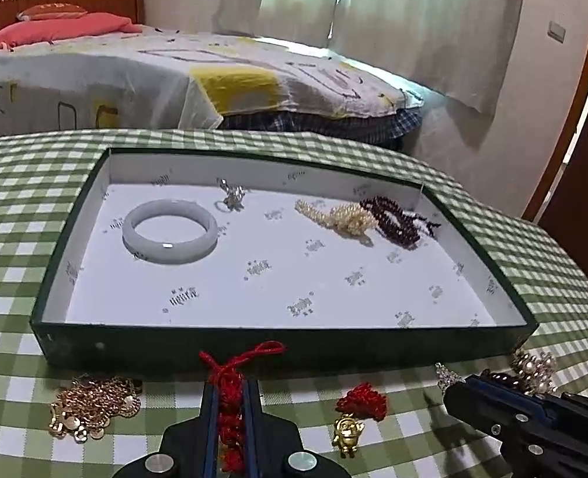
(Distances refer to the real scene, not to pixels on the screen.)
the spot at pixel <463, 333> ↔ the spot at pixel <151, 390> distance - 18.1 cm
the spot at pixel <463, 333> depth value - 19.8 cm
depth of the spot at pixel <359, 195> - 37.8 cm
farther from camera (the spot at pixel <187, 240> vs the spot at pixel <151, 390>) - the spot at pixel <187, 240>
est. distance the spot at pixel <187, 240> to the spot at pixel <77, 461> - 17.0 cm
the spot at pixel <359, 195> to the spot at pixel <250, 29> straight line - 194.1 cm
